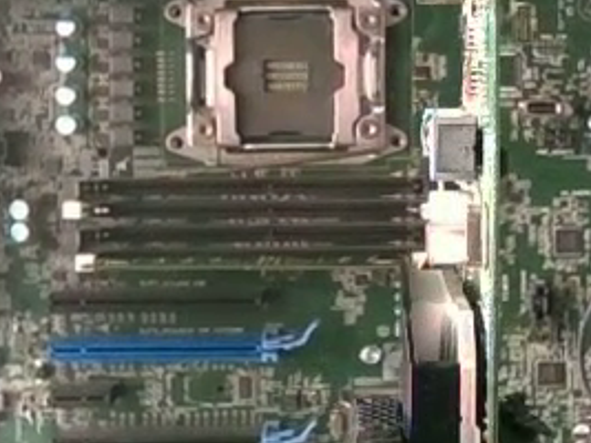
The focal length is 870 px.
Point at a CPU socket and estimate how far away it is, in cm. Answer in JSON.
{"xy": [284, 67], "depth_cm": 37.2}
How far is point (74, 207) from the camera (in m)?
0.353
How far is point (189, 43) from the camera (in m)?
0.369
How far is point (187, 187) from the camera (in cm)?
37.2
